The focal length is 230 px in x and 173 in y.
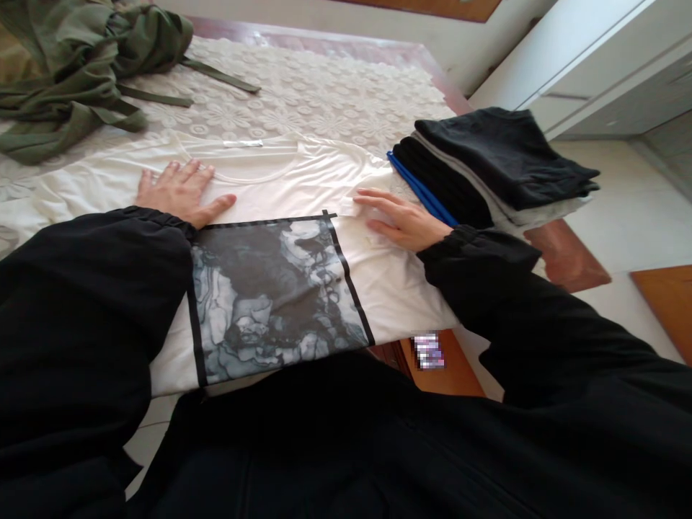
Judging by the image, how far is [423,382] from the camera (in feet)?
2.01

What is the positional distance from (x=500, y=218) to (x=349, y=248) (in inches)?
9.41

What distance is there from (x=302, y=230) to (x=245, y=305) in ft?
0.54

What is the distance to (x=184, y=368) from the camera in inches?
9.06

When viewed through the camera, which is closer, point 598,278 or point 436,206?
point 436,206

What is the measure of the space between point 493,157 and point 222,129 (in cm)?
45.2

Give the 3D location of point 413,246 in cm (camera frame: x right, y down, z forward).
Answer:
(8.9, -2.3, 31.9)

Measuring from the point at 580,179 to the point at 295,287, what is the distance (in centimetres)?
46.6

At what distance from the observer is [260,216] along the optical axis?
32.5 centimetres

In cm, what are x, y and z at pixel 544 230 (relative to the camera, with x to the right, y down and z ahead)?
(38.9, -7.6, 50.7)

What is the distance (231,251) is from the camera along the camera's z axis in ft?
0.96

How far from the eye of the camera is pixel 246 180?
34.4cm

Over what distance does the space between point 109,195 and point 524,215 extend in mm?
596

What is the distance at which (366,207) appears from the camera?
373 millimetres

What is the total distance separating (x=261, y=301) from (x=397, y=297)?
0.632 ft

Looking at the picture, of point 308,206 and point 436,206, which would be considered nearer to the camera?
point 308,206

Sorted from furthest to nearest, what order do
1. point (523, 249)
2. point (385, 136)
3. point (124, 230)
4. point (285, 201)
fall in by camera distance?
point (385, 136) > point (285, 201) > point (523, 249) > point (124, 230)

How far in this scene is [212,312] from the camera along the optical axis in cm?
25.9

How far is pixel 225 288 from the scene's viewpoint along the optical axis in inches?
10.78

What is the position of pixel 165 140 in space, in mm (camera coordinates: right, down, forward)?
(-290, -255, 324)

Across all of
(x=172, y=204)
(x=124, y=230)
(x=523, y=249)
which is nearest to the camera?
(x=124, y=230)

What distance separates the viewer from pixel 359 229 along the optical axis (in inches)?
14.25

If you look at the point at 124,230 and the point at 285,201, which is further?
the point at 285,201
